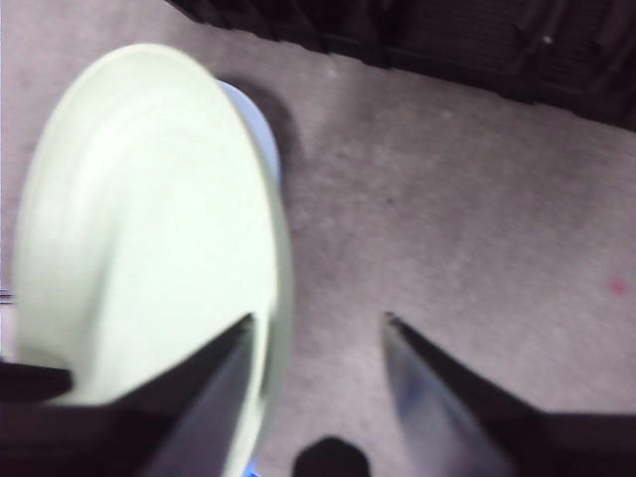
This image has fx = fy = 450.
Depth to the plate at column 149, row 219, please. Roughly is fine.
approx. 22 cm
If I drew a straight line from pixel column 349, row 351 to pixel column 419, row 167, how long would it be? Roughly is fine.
approx. 15 cm
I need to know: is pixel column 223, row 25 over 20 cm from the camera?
yes
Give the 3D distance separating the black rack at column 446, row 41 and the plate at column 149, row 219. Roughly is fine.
approx. 25 cm
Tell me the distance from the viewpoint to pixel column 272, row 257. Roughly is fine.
approx. 13 cm
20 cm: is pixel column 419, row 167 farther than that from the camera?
yes
